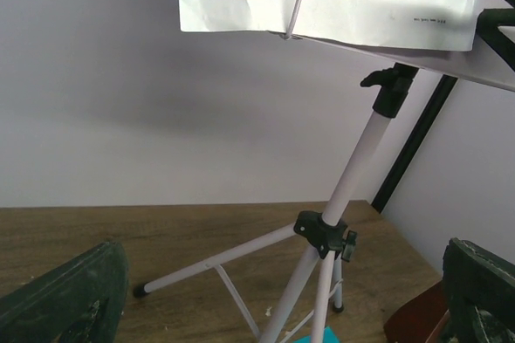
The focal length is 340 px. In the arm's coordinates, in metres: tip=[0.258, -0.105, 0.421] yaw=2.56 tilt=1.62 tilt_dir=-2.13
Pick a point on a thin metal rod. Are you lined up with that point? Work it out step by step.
Thin metal rod: at (220, 269)
Spot straight below the gripper: below the picture
Error right in the picture ~ 0.009 m
Error up in the picture ~ 0.285 m
Picture right, in the arm's axes = (cos(yaw), sin(yaw)) = (cos(2.56), sin(2.56)) = (-0.836, 0.549)
Picture up, in the arm's axes = (-sin(yaw), cos(yaw)) = (-0.549, -0.836)
Move = error right * picture right + error up * picture up = 0.009 * (-0.836, 0.549) + 0.285 * (-0.549, -0.836) = (-0.164, -0.233) m
New position = tip + move = (0.258, -0.105) + (-0.164, -0.233) = (0.094, -0.338) m
Distance to move = sqrt((-0.164)**2 + (-0.233)**2) = 0.285 m
Lined up (within 0.02 m)? 0.285 >= 0.02, so no
